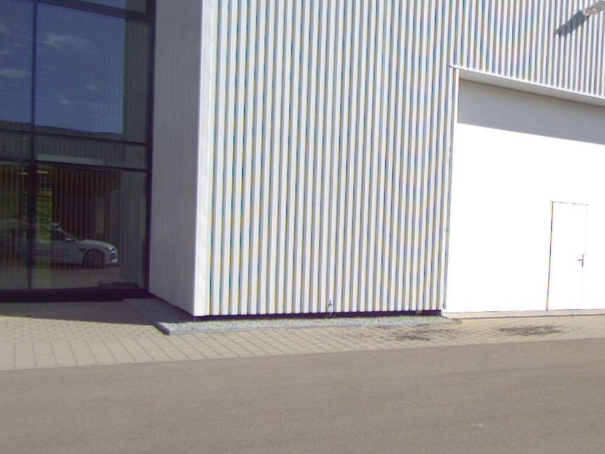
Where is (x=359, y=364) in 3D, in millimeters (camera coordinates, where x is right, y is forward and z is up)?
(668, 7229, -1533)

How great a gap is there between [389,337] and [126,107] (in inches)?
381

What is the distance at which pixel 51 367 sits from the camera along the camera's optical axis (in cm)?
662

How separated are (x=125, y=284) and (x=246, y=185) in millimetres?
6226

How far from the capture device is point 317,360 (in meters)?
7.19

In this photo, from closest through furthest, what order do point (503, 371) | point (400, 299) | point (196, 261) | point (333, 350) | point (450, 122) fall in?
point (503, 371) < point (333, 350) < point (196, 261) < point (400, 299) < point (450, 122)

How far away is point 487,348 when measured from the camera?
8.41m

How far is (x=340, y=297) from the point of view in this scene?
412 inches

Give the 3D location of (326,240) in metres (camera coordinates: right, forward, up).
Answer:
(0.41, 10.36, -0.21)

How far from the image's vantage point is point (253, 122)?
980 centimetres

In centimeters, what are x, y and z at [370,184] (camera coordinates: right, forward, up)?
(115, 1065, 69)

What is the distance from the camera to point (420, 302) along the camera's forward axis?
11129mm

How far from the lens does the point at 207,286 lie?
9590 mm

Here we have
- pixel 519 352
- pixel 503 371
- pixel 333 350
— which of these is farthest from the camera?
pixel 519 352

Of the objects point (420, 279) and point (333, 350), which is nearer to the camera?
point (333, 350)

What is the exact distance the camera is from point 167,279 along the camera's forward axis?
11.0 metres

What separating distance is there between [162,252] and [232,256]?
7.20ft

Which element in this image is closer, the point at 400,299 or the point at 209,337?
the point at 209,337

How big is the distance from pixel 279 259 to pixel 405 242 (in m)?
2.40

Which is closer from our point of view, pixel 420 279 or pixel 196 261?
pixel 196 261

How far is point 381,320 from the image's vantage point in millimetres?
10147

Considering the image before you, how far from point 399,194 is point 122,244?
783 cm

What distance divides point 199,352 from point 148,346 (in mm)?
672
